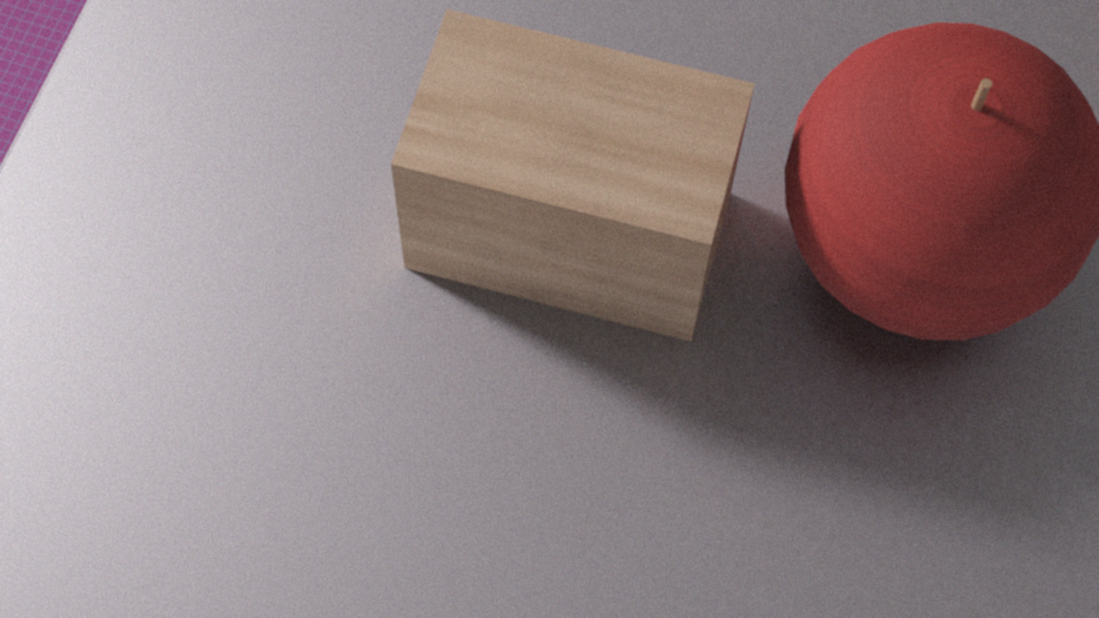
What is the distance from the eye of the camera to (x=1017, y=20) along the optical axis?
1.763 feet

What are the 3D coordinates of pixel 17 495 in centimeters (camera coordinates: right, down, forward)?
(-13.6, 4.8, 47.2)

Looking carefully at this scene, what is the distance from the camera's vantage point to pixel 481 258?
0.483 metres

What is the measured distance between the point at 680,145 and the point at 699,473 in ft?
0.284

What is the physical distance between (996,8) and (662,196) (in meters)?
0.151

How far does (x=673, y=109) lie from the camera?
0.456 m

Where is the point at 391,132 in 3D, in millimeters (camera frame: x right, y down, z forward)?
(-44, -50, 519)

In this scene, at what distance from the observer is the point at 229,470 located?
47.6cm

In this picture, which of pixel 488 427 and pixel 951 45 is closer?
pixel 951 45

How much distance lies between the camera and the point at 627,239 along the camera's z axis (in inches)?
17.74

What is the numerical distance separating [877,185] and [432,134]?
0.108 m

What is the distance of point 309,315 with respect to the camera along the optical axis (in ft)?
1.622

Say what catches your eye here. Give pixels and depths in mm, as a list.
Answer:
- block (567, 172): 449 mm

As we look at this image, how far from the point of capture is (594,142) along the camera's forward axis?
0.452m

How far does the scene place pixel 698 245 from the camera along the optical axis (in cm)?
44.3

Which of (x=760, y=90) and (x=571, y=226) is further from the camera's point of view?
(x=760, y=90)

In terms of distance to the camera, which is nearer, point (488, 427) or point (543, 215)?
point (543, 215)

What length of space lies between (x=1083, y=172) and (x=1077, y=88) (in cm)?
2.5
